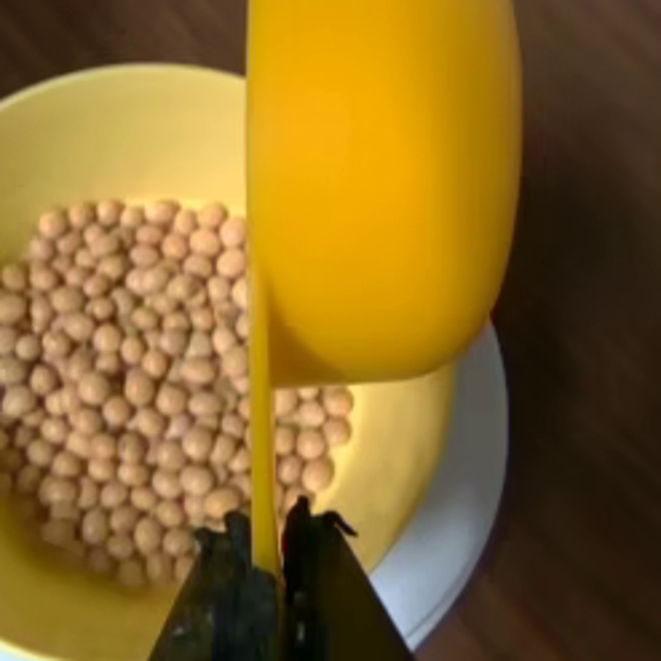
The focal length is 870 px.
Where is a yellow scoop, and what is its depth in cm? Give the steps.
Pixel: (381, 22)
Edge pixels: (250, 230), (512, 230)
Apparent size = 512 - 250 = 262 px
True size ≈ 3.1 cm
Depth = focal length · true size / apparent size = 870 · 3.1 / 262 = 10.3 cm
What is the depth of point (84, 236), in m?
0.209
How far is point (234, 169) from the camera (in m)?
0.201
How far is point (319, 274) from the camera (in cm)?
9.7
